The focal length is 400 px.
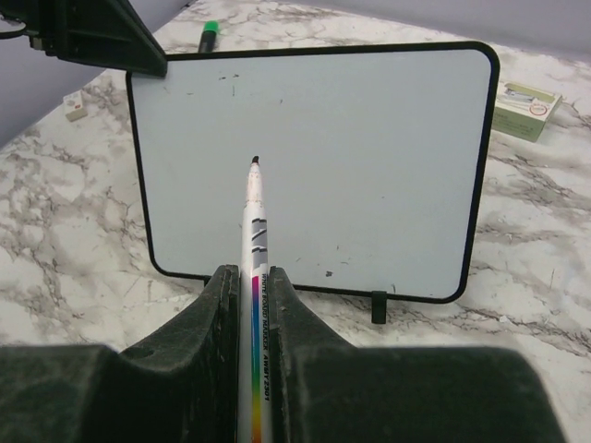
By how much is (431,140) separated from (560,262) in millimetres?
203

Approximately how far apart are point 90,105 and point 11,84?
13.6cm

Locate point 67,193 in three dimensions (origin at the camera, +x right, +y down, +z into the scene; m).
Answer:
(-0.317, -0.039, 0.536)

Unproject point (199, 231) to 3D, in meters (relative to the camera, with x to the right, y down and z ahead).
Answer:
(-0.090, 0.009, 0.366)

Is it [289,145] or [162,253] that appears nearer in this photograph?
[289,145]

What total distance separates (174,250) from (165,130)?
4.44 inches

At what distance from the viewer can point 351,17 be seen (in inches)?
27.05

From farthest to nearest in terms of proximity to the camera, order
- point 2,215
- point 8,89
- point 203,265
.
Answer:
point 8,89, point 2,215, point 203,265

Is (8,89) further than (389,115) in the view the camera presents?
Yes

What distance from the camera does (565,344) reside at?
348 millimetres

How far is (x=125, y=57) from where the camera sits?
12.59 inches

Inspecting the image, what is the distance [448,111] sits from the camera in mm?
288

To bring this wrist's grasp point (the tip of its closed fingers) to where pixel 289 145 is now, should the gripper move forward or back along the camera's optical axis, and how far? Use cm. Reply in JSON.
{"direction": "forward", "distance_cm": 17.7}

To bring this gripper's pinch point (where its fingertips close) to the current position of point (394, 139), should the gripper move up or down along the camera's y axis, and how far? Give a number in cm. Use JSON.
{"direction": "up", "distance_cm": 8.0}

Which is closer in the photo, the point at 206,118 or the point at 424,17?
the point at 206,118

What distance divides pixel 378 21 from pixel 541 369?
0.563 metres

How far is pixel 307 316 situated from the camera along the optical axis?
0.312 ft

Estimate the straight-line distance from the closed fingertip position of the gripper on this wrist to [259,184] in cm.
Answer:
4.5

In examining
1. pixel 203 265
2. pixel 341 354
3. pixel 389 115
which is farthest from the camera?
pixel 203 265

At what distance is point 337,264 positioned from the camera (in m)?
0.346

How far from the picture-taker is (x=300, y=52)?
29.9 cm

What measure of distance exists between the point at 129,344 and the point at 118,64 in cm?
26.9

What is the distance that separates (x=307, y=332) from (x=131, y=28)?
31.6 centimetres

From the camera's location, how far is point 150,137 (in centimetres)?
34.3

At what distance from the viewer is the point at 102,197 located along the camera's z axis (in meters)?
0.522

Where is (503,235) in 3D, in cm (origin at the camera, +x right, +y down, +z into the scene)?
(20.9, 1.4, 41.4)

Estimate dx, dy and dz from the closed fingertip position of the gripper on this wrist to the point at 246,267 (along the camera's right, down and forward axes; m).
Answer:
(-0.002, -0.004, -0.010)
